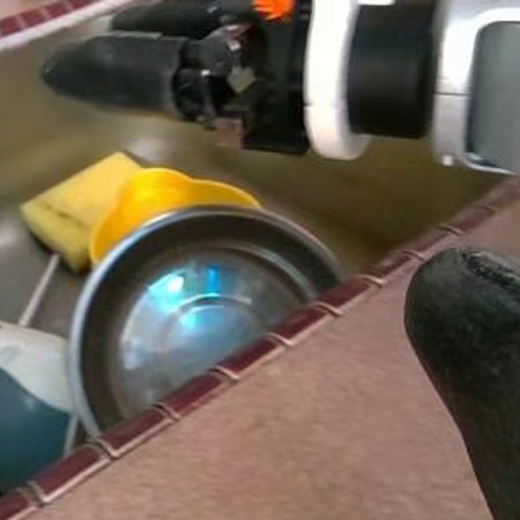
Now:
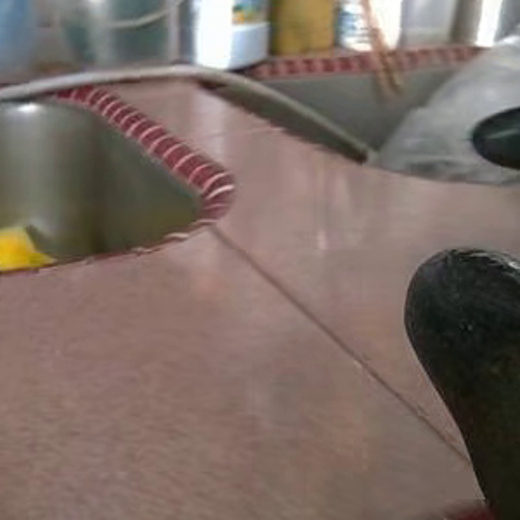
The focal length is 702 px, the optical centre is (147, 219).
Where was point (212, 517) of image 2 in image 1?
out of view
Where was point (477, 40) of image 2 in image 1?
out of view
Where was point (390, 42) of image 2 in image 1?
out of view
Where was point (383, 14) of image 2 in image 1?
out of view
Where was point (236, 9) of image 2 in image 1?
out of view
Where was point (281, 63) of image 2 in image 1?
out of view
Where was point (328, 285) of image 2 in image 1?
out of view
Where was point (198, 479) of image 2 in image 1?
out of view
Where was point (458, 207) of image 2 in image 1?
out of view
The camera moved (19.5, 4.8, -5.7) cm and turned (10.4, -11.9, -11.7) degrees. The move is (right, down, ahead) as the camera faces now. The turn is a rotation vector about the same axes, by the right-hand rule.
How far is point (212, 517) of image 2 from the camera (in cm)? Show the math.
Match in image 1: out of view, so can't triangulate
Depth ~ 14.8 cm
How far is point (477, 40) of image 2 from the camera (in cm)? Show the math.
Match in image 1: out of view, so can't triangulate
Depth ~ 72.1 cm
